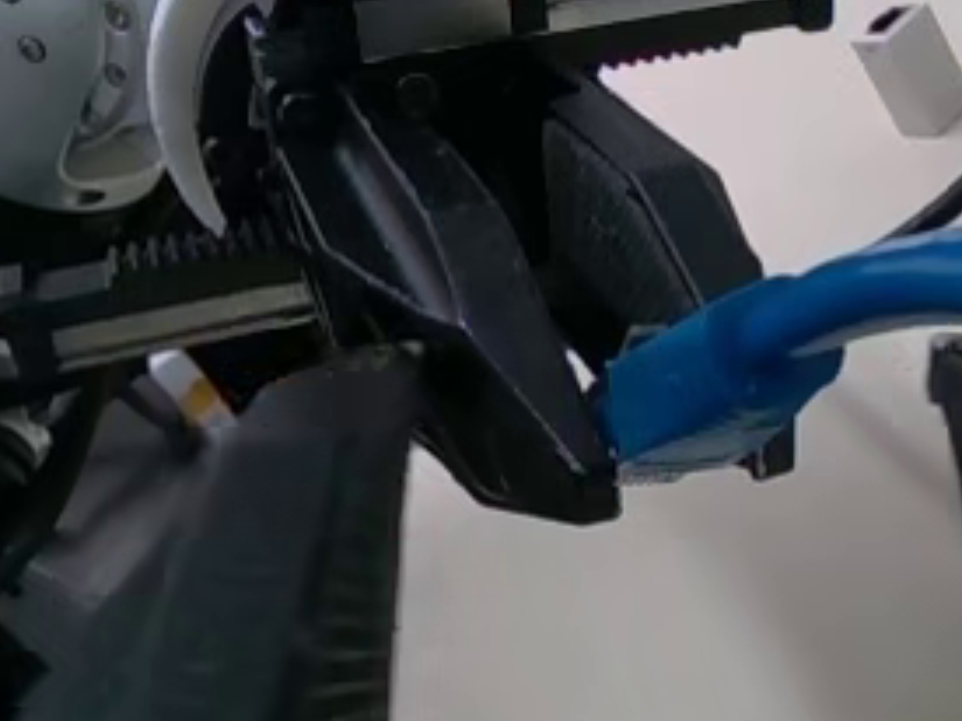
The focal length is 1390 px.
Input: Assuming x increases rightward, does the white coupler have a larger x-coordinate than the image's centre pixel?
Output: Yes
Input: If the goal is to get the white coupler nearer the photo's vertical midline, should I tap its left or right side?
Output: Right
